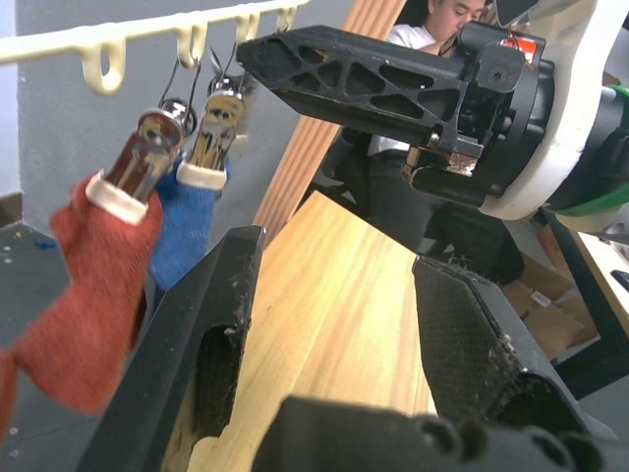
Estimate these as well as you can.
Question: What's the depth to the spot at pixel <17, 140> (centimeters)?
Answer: 88.0

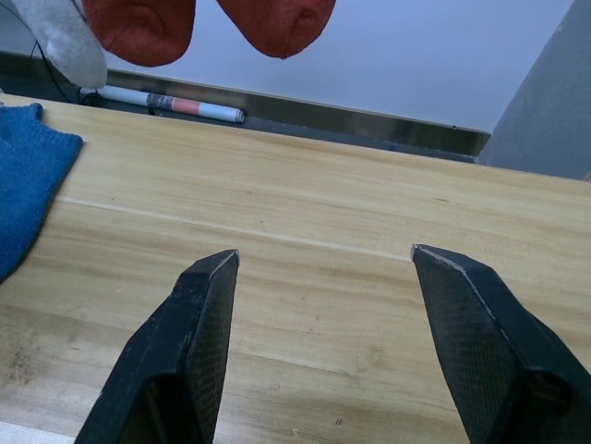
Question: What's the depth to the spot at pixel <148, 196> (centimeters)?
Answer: 30.0

